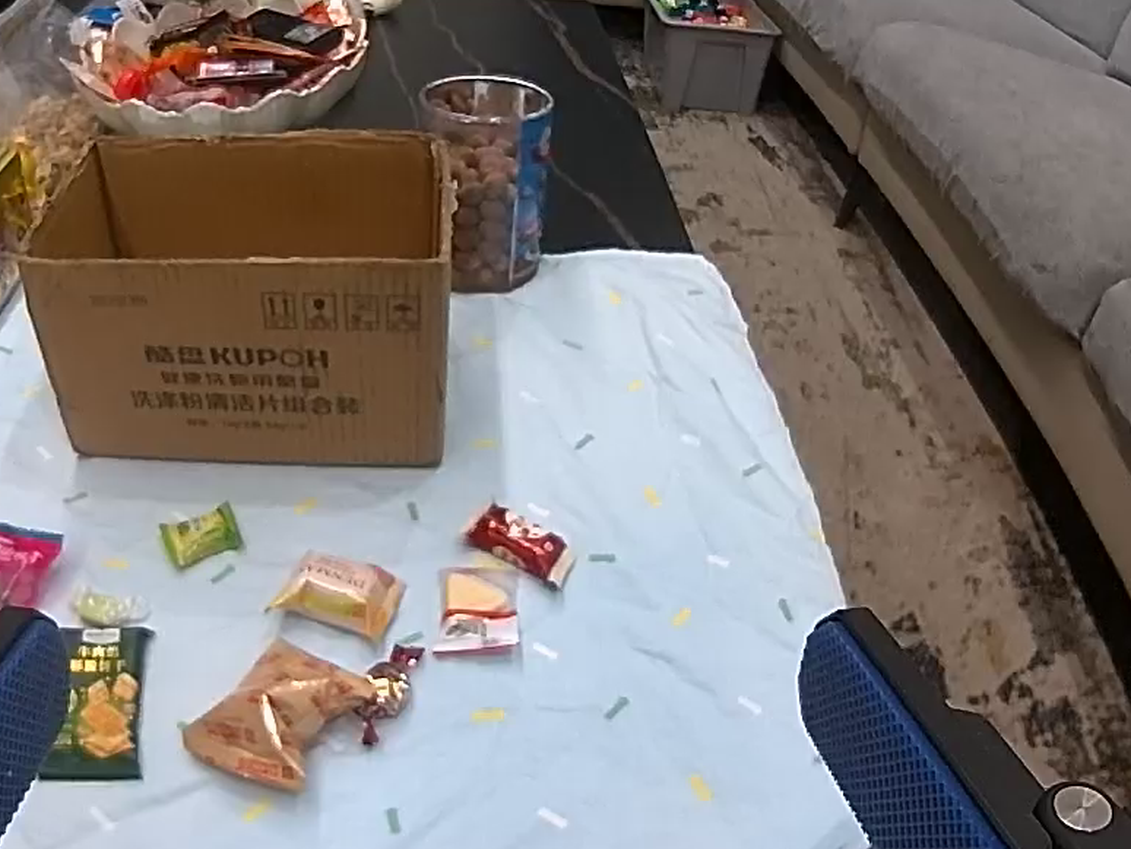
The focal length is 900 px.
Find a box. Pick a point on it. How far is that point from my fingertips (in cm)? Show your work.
Where the fingertips would meet: pixel (444, 595), depth ≈ 12.9 cm
Box: pixel (254, 298), depth ≈ 45.3 cm
Ahead = object depth - fingertip depth = 45.3 - 12.9 = 32.4 cm
Right of the fingertips ≈ -9.4 cm
Down from the fingertips ≈ -6.1 cm
Straight-line distance = √(ahead² + right² + down²) = √(32.4² + (-9.4)² + (-6.1)²) = 34.3 cm
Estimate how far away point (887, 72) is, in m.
1.222
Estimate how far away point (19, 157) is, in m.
0.661
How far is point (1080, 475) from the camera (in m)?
0.838
